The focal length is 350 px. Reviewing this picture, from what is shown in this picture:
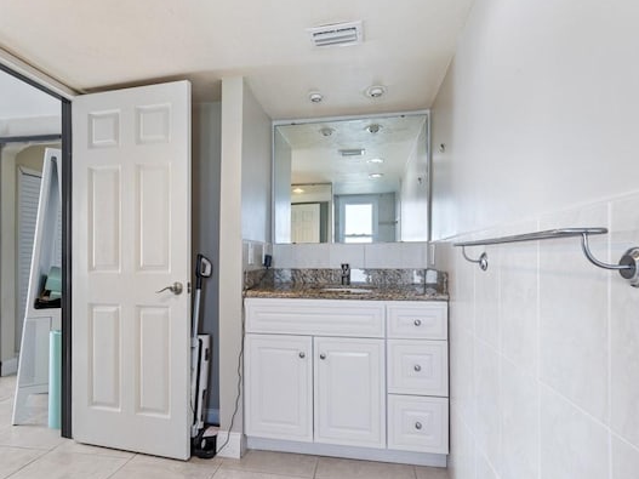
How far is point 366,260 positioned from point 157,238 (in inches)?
58.6

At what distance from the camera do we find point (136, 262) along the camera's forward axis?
212 centimetres

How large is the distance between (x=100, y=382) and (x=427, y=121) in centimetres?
284

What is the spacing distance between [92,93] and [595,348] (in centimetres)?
280

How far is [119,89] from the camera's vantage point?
2.31m

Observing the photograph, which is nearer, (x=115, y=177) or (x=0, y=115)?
(x=115, y=177)

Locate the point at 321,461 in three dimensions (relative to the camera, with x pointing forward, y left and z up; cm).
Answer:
(204, -1, -129)

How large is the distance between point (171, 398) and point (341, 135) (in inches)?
86.3

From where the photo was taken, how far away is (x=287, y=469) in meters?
1.94

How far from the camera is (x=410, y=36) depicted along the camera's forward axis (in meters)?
1.80

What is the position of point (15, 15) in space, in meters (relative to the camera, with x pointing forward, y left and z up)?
(1.57, 1.40, 1.03)

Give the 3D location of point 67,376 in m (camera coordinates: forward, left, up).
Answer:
(2.21, 1.65, -0.90)

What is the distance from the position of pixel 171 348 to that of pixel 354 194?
1702 mm

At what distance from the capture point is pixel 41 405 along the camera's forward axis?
272 cm

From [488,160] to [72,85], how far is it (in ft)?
8.16

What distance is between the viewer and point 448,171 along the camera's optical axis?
6.75ft

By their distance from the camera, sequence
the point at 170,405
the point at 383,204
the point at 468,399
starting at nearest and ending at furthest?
the point at 468,399 < the point at 170,405 < the point at 383,204

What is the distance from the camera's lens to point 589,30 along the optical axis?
0.80 meters

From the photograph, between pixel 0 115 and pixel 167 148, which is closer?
pixel 167 148

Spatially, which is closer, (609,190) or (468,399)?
(609,190)

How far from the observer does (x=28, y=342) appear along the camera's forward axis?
2.50 meters

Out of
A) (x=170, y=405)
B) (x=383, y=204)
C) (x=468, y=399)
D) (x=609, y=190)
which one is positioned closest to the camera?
(x=609, y=190)

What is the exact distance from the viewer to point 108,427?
209 cm
